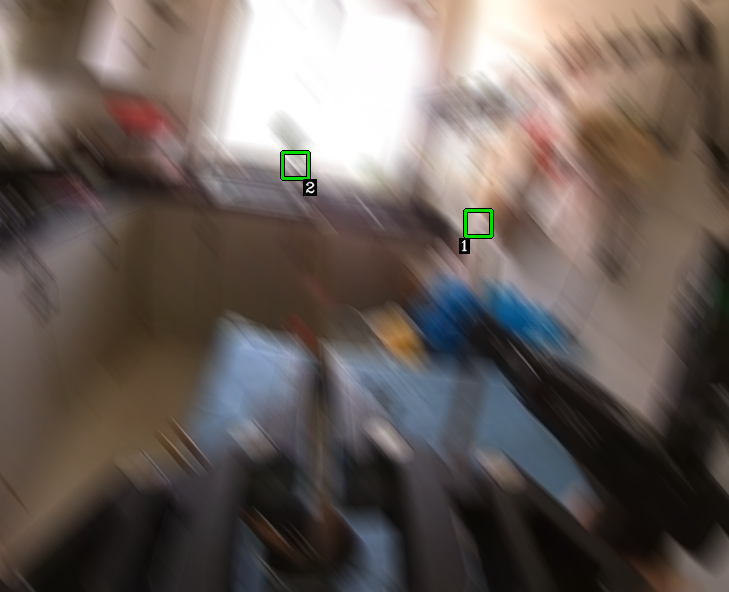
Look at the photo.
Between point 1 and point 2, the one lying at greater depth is point 2.
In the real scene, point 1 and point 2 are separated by 92 cm, point to point.
